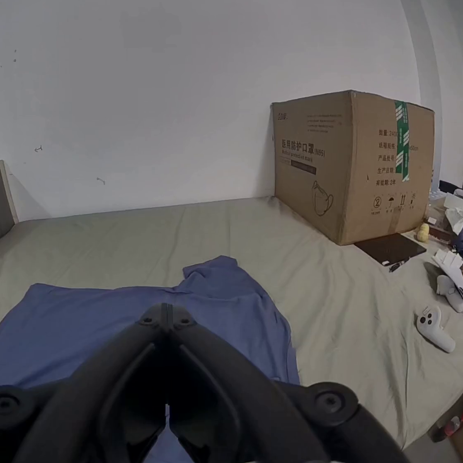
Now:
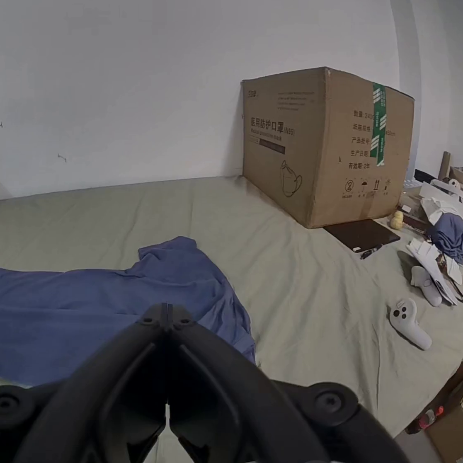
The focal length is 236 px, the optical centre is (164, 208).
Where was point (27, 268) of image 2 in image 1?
[74, 285]
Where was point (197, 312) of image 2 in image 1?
[241, 324]
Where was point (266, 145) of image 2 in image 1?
[297, 166]
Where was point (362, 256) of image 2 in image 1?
[390, 269]
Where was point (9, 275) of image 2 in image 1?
[57, 292]
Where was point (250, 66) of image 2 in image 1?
[278, 89]
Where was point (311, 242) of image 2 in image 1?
[343, 258]
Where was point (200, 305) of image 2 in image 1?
[244, 318]
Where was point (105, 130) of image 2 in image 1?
[142, 154]
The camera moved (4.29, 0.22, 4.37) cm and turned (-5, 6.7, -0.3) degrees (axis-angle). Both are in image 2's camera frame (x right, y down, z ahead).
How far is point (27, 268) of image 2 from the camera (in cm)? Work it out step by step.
In image 1: (74, 285)
Lens distortion: too large to triangulate
Estimated depth ≈ 55.1 cm
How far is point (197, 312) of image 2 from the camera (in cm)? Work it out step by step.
In image 1: (241, 324)
Lens distortion: too large to triangulate
Estimated depth ≈ 40.9 cm
